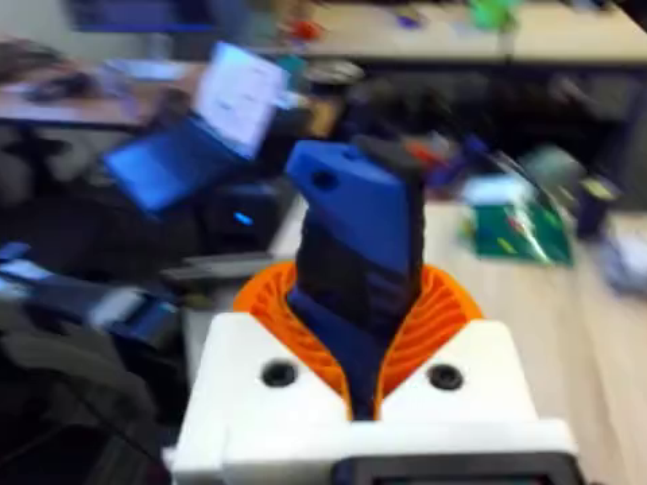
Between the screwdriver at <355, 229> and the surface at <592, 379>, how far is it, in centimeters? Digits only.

54.7

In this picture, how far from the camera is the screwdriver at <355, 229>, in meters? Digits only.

0.159

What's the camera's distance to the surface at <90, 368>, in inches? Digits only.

20.4

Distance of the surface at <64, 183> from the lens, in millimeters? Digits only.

2811

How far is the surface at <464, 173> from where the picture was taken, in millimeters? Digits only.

1086

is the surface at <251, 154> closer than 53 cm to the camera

nope

